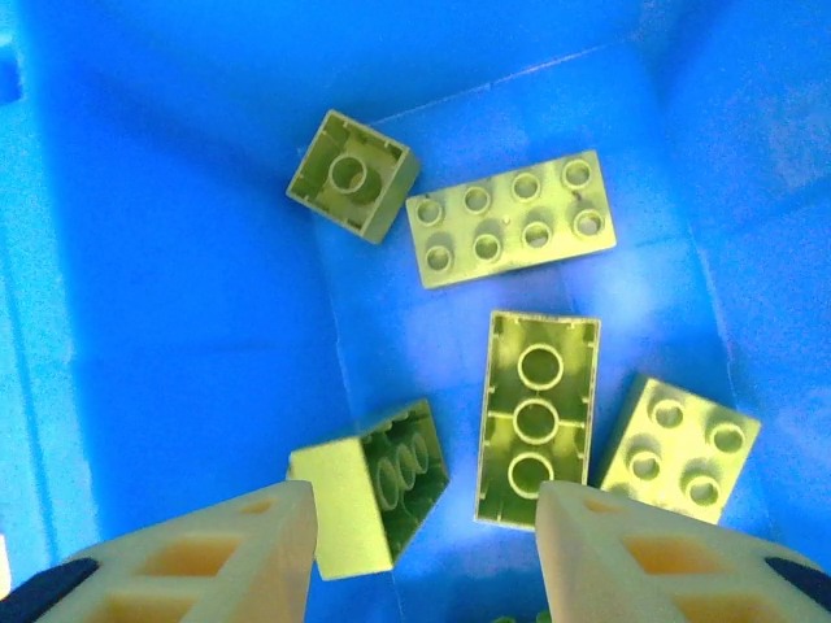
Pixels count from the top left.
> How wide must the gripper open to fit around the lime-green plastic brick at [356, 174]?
3.6 cm
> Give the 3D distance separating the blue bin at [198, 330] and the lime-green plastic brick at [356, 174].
8.3 cm
